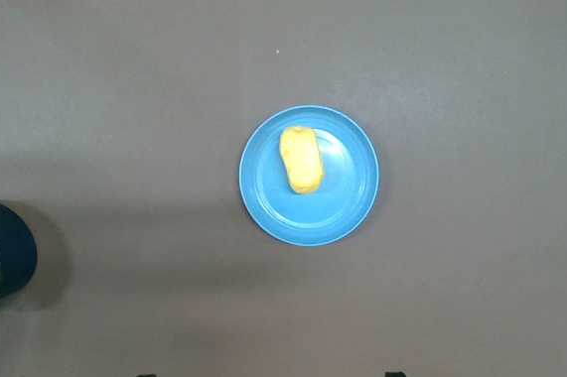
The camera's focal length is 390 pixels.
Q1. Which side edge of the image, left or right, would the pot at <2, 260> reach if pushed sideways along the longest route out?
A1. Right

Q2. If a claw at its widest opening fit the potato at <302, 160> with no room to spare, could it pick up the plate at <350, 203>?
A2. No

Q3. Scanned at equal distance, which of the potato at <302, 160> or the plate at <350, 203> would fill fewer pixels of a time-of-flight sensor's image?
A3. The potato

